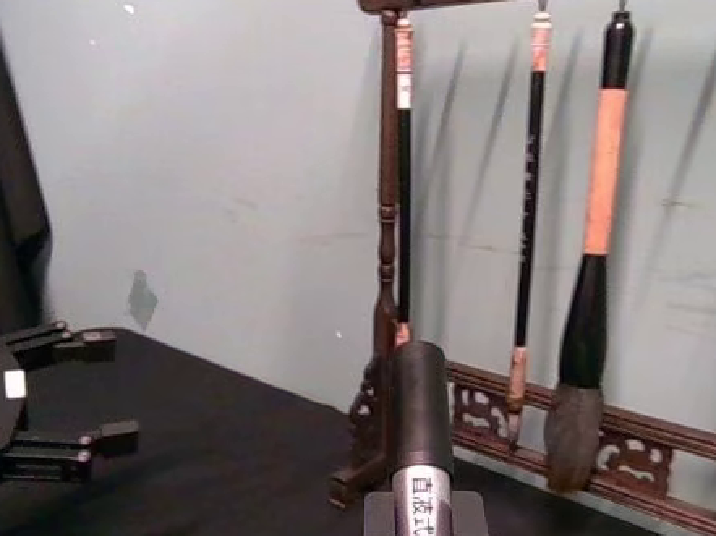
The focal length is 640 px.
Does the camera see the spot at pixel column 464, row 515 from a shorter distance than the spot at pixel column 46, row 91?
yes
Estimate the distance between the camera and the spot at pixel column 350, row 135. In millimeters, please.
524 millimetres
am i right that the spot at pixel column 63, row 26 is further from camera than the spot at pixel column 151, row 444
yes
Could you work out the distance between the spot at pixel column 284, row 159 and the spot at pixel column 63, row 26? In millimeters, please.
400 millimetres
What's the z-distance of the spot at pixel column 284, row 159 from the camera? In millimeters, please.
580 millimetres
Could you estimate how far the spot at pixel column 55, row 36 is from the camera? In millimeters, please.
810 millimetres
The spot at pixel column 46, row 91 from the spot at pixel column 55, row 36, distance? In millimeters, please.
79 millimetres
